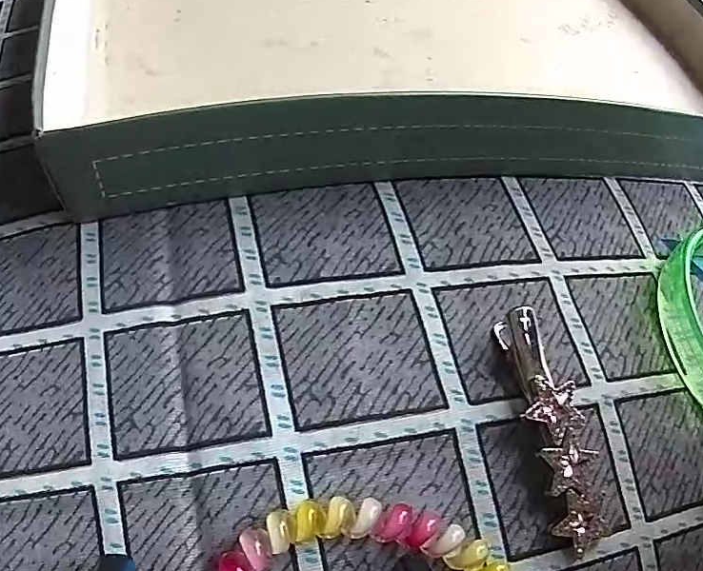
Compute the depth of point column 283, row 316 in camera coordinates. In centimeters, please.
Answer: It's about 14.8 cm away.
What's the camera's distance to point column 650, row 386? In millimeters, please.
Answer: 153 mm or so.
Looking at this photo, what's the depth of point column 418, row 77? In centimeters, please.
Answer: Point column 418, row 77 sits about 20.1 cm away.
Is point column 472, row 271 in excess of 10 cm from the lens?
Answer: Yep
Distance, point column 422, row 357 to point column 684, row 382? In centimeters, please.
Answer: I'd say 8.4 cm.
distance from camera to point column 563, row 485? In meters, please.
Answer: Approximately 0.127 m.
